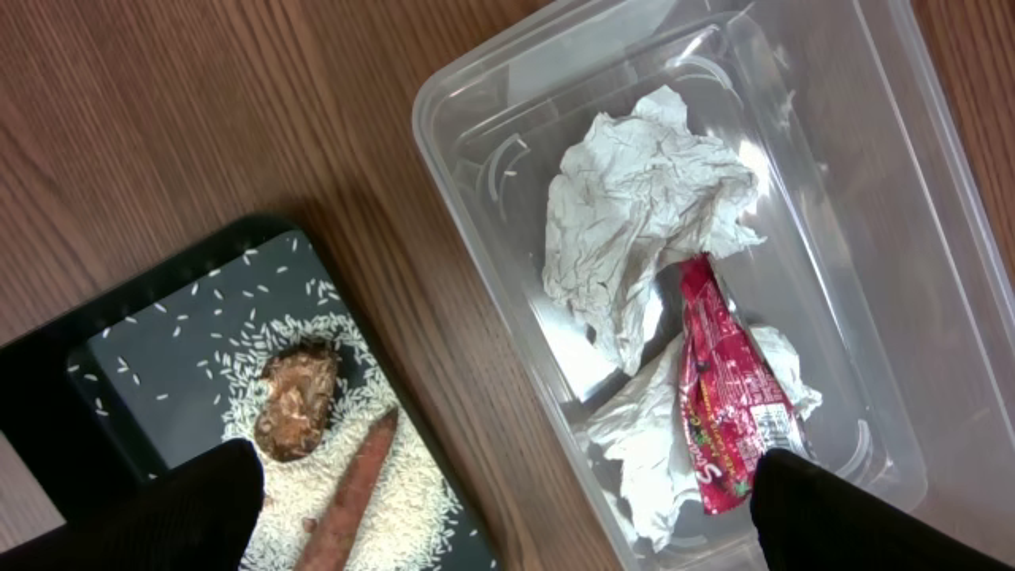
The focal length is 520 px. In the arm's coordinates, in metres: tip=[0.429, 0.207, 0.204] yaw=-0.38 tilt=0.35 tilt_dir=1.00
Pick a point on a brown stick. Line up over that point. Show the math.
Brown stick: at (329, 546)
Going straight down, the gripper lands at: (483, 303)
Error right in the picture ≈ -0.087 m
Error up in the picture ≈ -0.134 m
Picture right, in the arm's axes = (cos(yaw), sin(yaw)) = (cos(-0.38), sin(-0.38)) = (0.929, -0.371)
Picture up, in the arm's axes = (-sin(yaw), cos(yaw)) = (0.371, 0.929)
Move = error right · picture right + error up · picture up = -0.087 · (0.929, -0.371) + (-0.134) · (0.371, 0.929) = (-0.131, -0.092) m
Goal = tip + move = (0.429, 0.207) + (-0.131, -0.092) = (0.298, 0.115) m
Distance to move = √((-0.131)² + (-0.092)²) = 0.160 m
Lined up before moving (within 0.02 m)? 0.160 ≥ 0.02, so no
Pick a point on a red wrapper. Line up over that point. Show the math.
Red wrapper: at (738, 417)
Going straight down, the gripper lands at: (483, 303)
Error right in the picture ≈ 0.135 m
Error up in the picture ≈ -0.055 m
Picture right, in the arm's axes = (cos(yaw), sin(yaw)) = (cos(-0.38), sin(-0.38)) = (0.929, -0.371)
Picture up, in the arm's axes = (-sin(yaw), cos(yaw)) = (0.371, 0.929)
Move = error right · picture right + error up · picture up = 0.135 · (0.929, -0.371) + (-0.055) · (0.371, 0.929) = (0.105, -0.101) m
Goal = tip + move = (0.429, 0.207) + (0.105, -0.101) = (0.534, 0.106) m
Distance to move = √(0.105² + (-0.101)²) = 0.146 m
Lined up before moving (within 0.02 m)? 0.146 ≥ 0.02, so no
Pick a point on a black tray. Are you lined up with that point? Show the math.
Black tray: at (92, 454)
Going straight down, the gripper lands at: (483, 303)
Error right in the picture ≈ -0.226 m
Error up in the picture ≈ -0.088 m
Picture right, in the arm's axes = (cos(yaw), sin(yaw)) = (cos(-0.38), sin(-0.38)) = (0.929, -0.371)
Picture up, in the arm's axes = (-sin(yaw), cos(yaw)) = (0.371, 0.929)
Move = error right · picture right + error up · picture up = -0.226 · (0.929, -0.371) + (-0.088) · (0.371, 0.929) = (-0.243, 0.002) m
Goal = tip + move = (0.429, 0.207) + (-0.243, 0.002) = (0.186, 0.209) m
Distance to move = √((-0.243)² + 0.002²) = 0.243 m
Lined up (within 0.02 m)? 0.243 ≥ 0.02, so no
